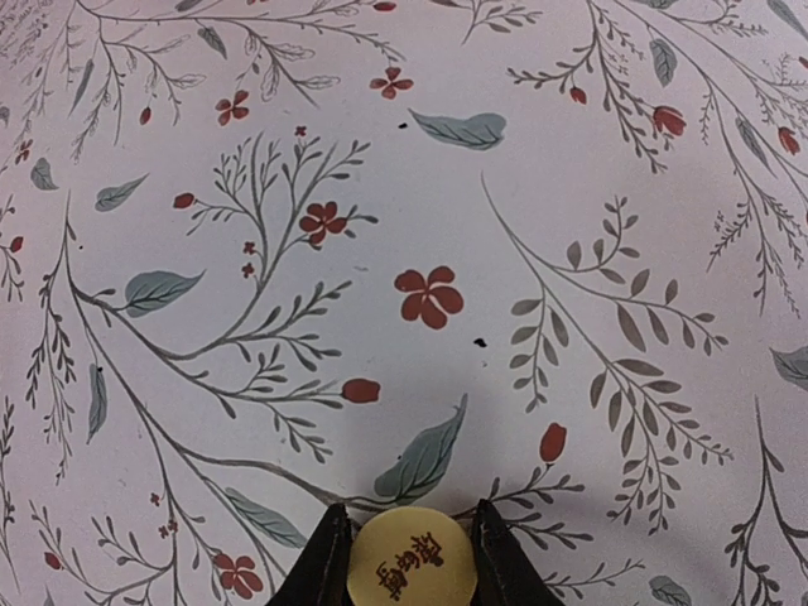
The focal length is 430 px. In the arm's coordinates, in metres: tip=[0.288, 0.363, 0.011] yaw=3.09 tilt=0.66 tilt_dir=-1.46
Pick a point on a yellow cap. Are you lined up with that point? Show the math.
Yellow cap: at (410, 554)
Where the gripper would land if it went straight down: (411, 520)
Error right in the image ≈ 0.001 m
Error up in the image ≈ -0.004 m
Image right, in the arm's axes = (cos(yaw), sin(yaw)) = (cos(3.09), sin(3.09)) = (-0.999, 0.052)
Image up, in the arm's axes = (-sin(yaw), cos(yaw)) = (-0.052, -0.999)
Move = error right × image right + error up × image up = 0.001 × (-0.999, 0.052) + (-0.004) × (-0.052, -0.999) = (-0.001, 0.004) m
Target = tip + move = (0.288, 0.363) + (-0.001, 0.004) = (0.287, 0.367) m
Length of the move = √((-0.001)² + 0.004²) = 0.004 m
Lined up (within 0.02 m)? 0.004 < 0.02, so yes
